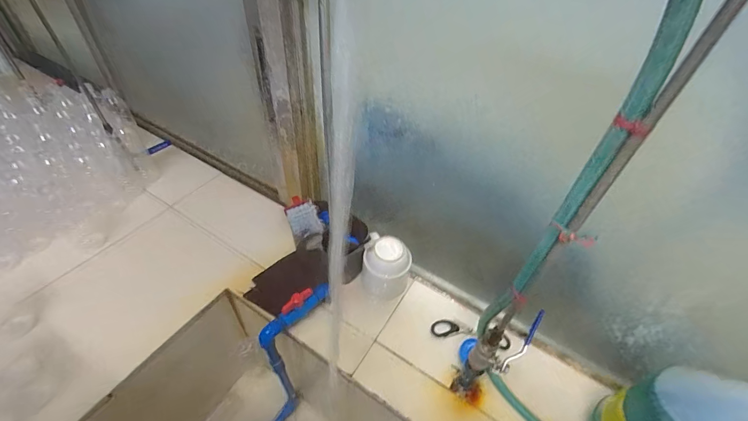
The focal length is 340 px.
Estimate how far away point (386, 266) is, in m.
0.63
